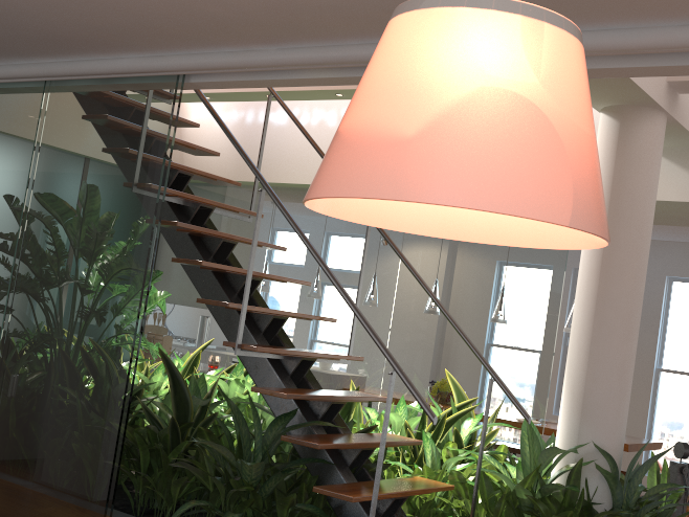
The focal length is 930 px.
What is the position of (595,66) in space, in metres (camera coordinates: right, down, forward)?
(0.81, -0.62, 2.97)

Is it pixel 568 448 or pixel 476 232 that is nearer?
pixel 476 232

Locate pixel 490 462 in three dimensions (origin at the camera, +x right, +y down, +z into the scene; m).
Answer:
(0.68, 0.95, 4.29)

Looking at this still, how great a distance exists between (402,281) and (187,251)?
198cm

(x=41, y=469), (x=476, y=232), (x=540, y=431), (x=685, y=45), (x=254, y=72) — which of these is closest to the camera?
(x=476, y=232)

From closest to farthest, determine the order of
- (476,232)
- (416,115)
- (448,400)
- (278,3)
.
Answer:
(416,115) → (476,232) → (278,3) → (448,400)

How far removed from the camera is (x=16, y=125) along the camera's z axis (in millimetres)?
4722

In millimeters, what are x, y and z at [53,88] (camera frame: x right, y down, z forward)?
(-1384, -813, 4582)

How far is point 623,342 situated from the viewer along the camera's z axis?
4.31m

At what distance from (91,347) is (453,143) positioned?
3.48 meters

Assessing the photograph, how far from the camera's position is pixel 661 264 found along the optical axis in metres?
9.76

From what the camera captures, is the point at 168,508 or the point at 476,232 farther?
the point at 168,508

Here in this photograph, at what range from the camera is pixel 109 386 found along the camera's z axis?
13.2ft

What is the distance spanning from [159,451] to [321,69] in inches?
75.0

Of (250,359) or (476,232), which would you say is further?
(250,359)

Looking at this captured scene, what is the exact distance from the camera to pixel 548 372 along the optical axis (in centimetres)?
547

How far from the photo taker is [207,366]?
7145mm

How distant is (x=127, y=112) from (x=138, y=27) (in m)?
0.63

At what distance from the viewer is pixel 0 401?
14.7 feet

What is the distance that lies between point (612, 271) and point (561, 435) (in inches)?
32.5

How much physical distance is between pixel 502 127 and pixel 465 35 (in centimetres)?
11

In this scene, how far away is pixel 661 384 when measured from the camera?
31.7 feet

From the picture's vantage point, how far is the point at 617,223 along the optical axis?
14.3 ft
